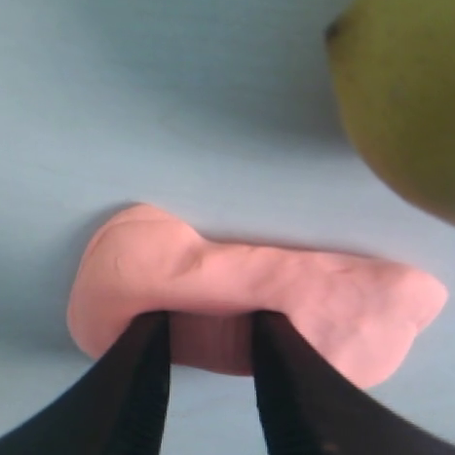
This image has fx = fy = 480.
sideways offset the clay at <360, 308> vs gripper Right 3.3 cm
